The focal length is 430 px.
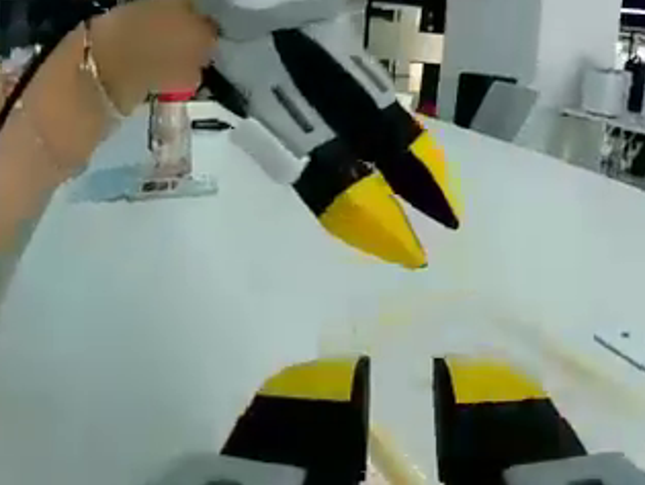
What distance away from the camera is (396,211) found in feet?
0.630

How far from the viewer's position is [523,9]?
2457mm

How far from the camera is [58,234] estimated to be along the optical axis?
1.783 feet

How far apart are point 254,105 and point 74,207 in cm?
59.1

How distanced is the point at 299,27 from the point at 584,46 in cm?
334.0

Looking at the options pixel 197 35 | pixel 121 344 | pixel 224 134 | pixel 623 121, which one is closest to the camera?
pixel 197 35

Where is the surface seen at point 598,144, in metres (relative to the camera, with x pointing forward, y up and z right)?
(2.943, 0.750, 2.246)

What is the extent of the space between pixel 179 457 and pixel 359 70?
0.273 metres

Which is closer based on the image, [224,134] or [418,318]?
[418,318]

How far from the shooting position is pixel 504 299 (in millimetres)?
448

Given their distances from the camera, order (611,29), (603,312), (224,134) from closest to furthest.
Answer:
(603,312)
(224,134)
(611,29)

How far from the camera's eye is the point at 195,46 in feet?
0.584

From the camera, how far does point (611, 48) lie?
2.654 metres

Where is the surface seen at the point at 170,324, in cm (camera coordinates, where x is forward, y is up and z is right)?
(39.9, -8.3, -14.8)

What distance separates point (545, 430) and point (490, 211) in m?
0.661

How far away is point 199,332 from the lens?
1.287 feet

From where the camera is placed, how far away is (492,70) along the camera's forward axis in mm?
2853

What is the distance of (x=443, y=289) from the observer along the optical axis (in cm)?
47.4

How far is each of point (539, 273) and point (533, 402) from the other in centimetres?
47.0

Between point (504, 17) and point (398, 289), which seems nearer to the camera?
point (398, 289)

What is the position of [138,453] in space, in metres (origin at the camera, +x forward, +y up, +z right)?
(0.260, -0.152, -0.134)

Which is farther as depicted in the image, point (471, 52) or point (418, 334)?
point (471, 52)

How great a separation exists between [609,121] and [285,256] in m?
2.413
